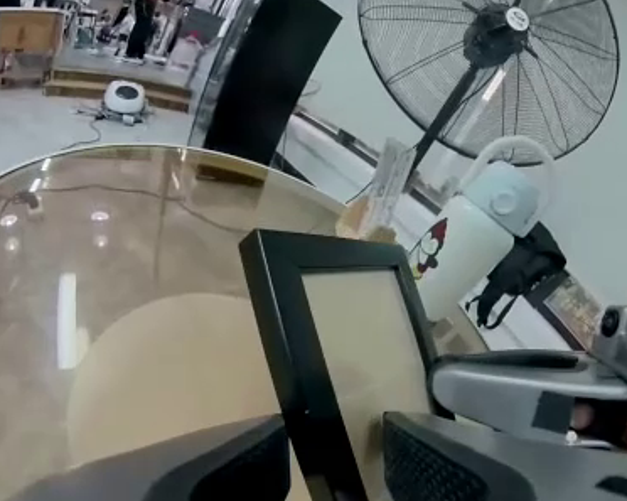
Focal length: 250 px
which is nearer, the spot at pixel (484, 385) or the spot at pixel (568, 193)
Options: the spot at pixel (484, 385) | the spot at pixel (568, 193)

the spot at pixel (484, 385)

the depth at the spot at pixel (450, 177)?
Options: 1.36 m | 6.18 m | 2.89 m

1.36 m

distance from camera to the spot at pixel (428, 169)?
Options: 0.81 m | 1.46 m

1.46 m

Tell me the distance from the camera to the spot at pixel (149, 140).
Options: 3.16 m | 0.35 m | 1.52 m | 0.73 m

1.52 m

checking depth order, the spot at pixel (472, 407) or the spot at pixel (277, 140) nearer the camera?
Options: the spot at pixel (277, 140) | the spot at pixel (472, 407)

the spot at pixel (472, 407)

